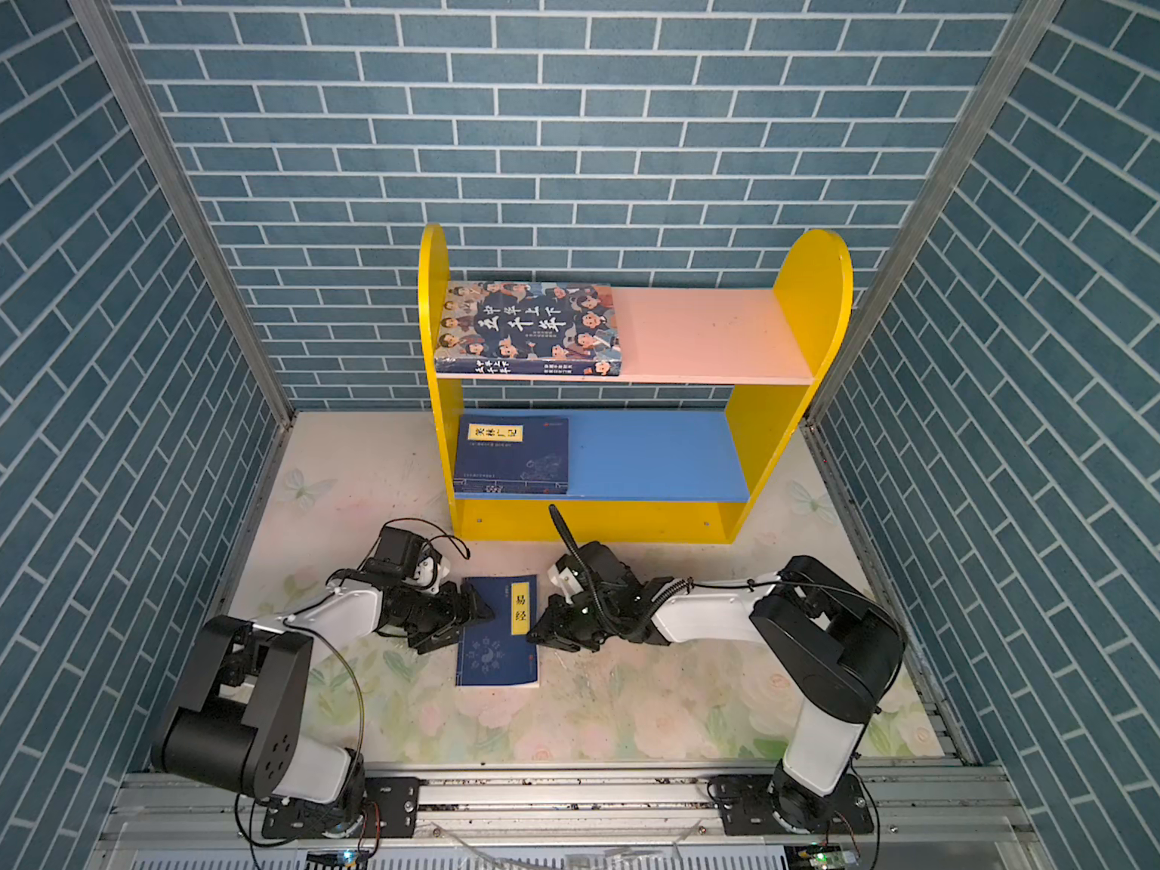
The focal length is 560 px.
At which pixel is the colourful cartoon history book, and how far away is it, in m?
(487, 328), 0.736 m
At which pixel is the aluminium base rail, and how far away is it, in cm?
(564, 836), 73.5 cm
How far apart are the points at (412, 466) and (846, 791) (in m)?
0.900
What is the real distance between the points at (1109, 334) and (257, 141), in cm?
116.2
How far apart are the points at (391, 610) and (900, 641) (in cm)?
54.7
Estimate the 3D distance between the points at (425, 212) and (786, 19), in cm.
58.0
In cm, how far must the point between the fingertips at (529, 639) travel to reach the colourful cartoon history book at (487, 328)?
49.3
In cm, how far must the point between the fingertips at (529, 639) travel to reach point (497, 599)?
9.6
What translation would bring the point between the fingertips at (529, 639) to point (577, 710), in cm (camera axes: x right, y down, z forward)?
7.2, 8.9, -5.6
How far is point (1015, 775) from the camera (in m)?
0.760
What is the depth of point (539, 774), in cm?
78.6
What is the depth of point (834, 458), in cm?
122.2
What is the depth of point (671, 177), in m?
0.897
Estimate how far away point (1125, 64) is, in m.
0.628
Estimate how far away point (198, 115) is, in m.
0.830
